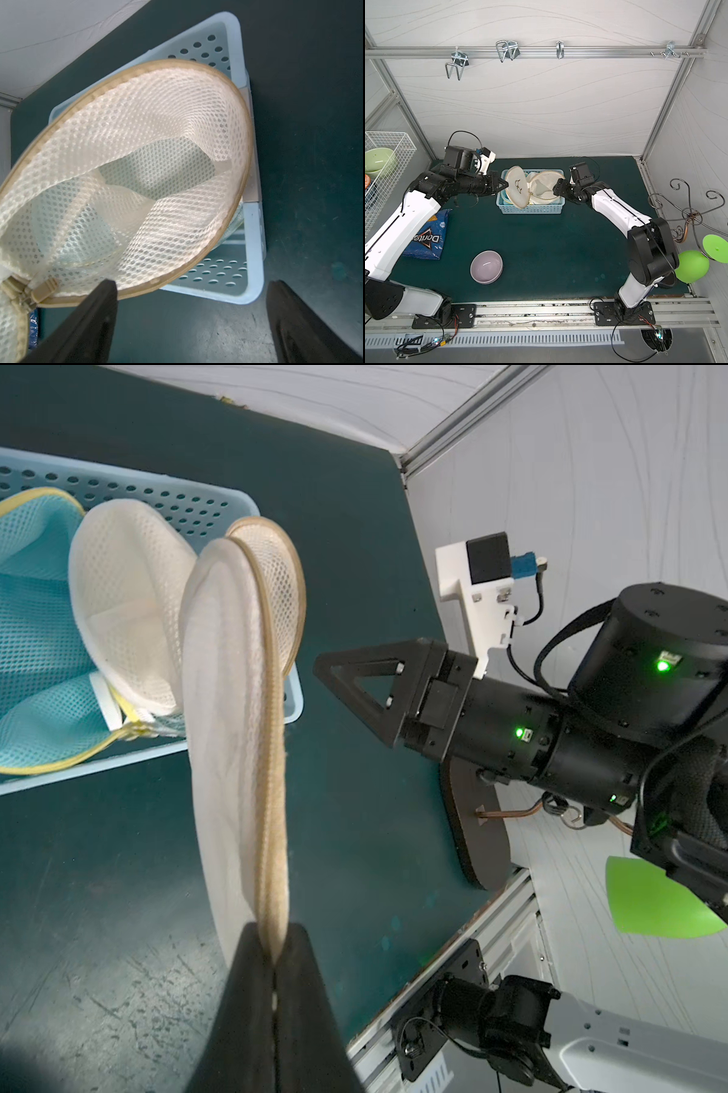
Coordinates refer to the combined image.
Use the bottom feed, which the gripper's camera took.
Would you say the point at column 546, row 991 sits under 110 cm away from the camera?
Yep.

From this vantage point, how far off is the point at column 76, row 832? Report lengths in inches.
Roughly 11.4 in.

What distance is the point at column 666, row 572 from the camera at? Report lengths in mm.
Roughly 620 mm.

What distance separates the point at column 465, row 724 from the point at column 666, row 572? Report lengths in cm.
Roughly 51.5 cm.

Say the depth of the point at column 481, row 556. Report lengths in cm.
Roughly 27.6 cm.

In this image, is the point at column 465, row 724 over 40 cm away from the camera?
Nope.

